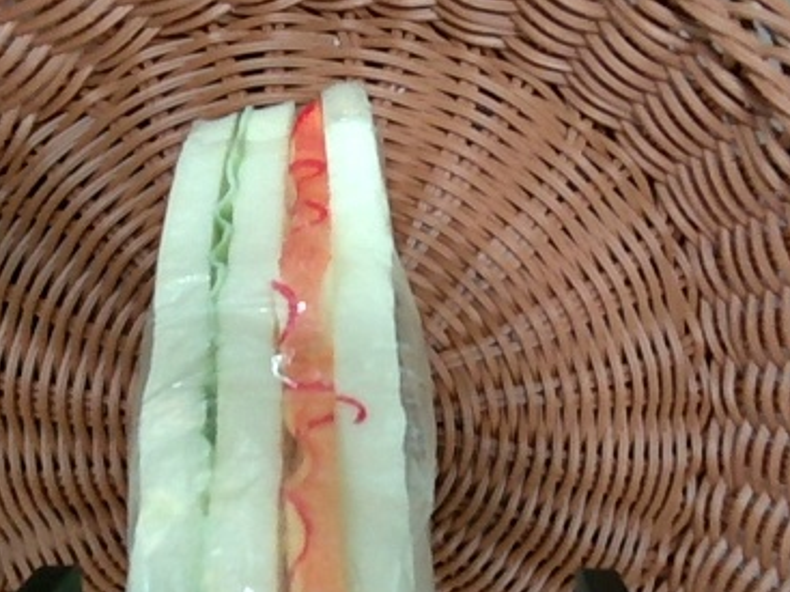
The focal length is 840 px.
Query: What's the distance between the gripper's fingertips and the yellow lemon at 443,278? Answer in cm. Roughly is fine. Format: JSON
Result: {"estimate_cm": null}
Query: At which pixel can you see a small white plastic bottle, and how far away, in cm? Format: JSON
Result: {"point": null, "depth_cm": null}
